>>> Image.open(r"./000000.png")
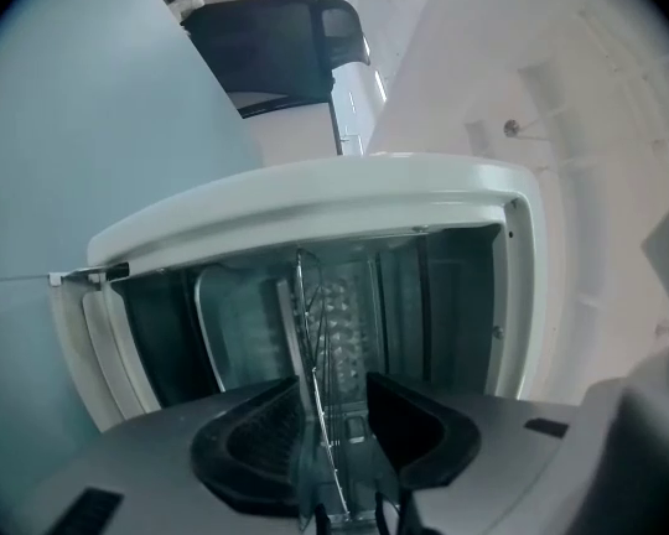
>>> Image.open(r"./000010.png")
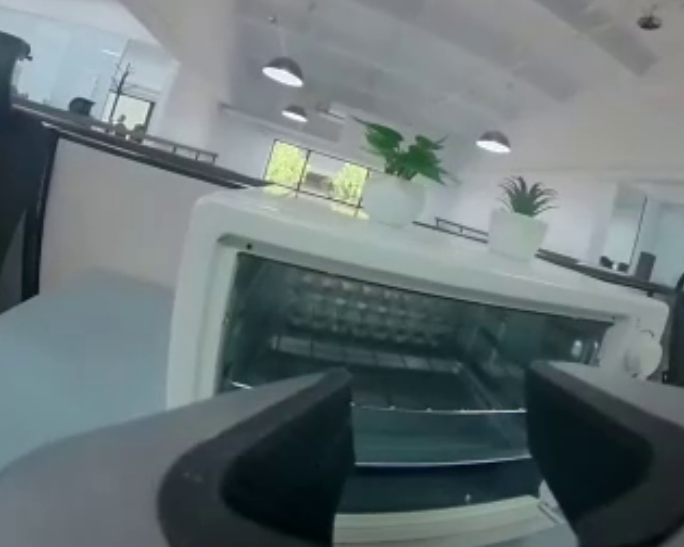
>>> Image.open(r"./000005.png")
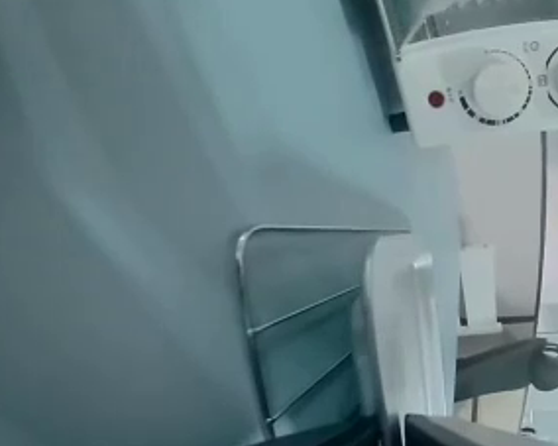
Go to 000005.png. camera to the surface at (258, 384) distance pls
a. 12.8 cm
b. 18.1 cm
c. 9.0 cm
c
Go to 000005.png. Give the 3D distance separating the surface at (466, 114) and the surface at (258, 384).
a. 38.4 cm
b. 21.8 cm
b
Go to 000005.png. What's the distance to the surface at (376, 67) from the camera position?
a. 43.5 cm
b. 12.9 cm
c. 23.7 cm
c
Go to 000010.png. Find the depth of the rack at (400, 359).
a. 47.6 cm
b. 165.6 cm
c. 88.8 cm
a
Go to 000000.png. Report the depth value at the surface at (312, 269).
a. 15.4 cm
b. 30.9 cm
b
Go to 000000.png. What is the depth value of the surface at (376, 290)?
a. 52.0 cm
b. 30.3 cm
b
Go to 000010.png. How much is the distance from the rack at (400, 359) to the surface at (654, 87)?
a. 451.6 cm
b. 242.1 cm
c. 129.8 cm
a
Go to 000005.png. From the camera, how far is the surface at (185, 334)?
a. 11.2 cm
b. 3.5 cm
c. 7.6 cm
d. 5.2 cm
c
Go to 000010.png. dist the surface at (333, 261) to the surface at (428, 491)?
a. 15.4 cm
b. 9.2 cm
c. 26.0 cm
c
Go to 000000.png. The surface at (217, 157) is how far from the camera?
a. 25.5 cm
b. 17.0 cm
a
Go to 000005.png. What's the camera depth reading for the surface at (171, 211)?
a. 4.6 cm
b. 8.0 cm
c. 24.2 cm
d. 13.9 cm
b
